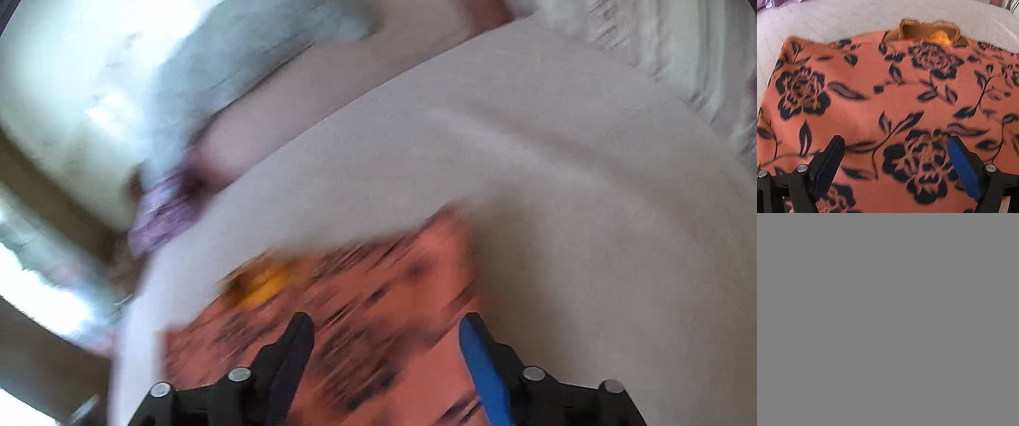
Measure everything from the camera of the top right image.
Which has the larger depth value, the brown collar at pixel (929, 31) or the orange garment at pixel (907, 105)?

the brown collar

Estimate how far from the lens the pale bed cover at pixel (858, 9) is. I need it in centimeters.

31.9 cm

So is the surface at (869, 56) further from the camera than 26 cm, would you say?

nope

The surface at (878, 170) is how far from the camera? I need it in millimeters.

124 mm

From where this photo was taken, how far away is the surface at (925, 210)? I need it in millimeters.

104 mm

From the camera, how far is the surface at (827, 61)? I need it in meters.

0.189 m

